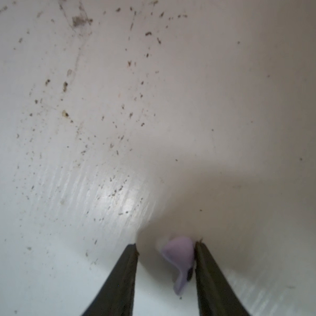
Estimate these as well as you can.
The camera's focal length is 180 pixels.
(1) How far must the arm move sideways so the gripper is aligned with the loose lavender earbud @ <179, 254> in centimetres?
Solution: Right 0.8 centimetres
